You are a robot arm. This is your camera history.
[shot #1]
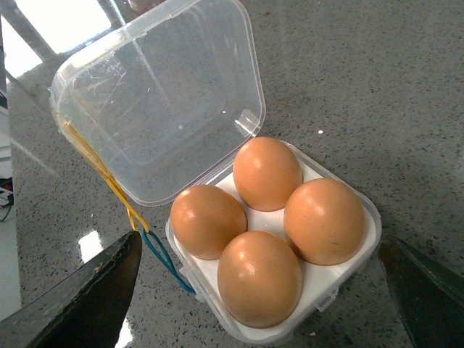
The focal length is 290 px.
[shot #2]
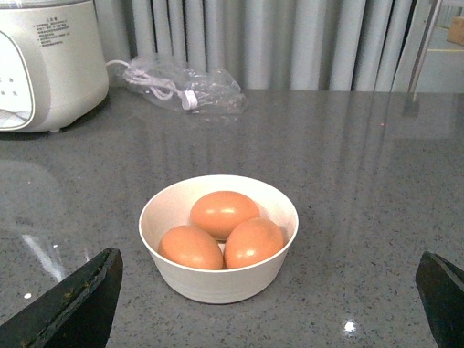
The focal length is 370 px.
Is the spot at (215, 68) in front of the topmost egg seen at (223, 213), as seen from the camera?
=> Nope
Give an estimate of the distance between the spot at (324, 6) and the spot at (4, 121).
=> 0.545 meters
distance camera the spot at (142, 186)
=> 0.402 meters
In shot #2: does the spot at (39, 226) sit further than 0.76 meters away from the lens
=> Nope
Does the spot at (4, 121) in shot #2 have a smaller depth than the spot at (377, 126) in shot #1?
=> Nope
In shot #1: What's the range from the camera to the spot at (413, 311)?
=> 0.085 meters
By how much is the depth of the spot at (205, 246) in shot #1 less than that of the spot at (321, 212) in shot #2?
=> 0.193 meters
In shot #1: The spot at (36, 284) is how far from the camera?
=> 0.238 meters
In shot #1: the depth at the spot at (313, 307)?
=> 0.148 meters
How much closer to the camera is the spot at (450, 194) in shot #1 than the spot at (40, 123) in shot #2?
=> 0.297 meters
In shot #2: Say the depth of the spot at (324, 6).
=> 0.650 meters
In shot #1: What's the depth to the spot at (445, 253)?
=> 0.174 meters
